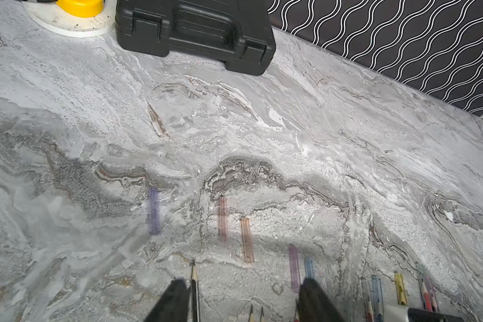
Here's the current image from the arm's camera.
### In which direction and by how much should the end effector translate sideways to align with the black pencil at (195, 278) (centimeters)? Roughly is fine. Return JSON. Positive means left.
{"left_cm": 5}

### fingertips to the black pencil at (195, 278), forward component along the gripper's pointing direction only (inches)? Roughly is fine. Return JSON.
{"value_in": 5}

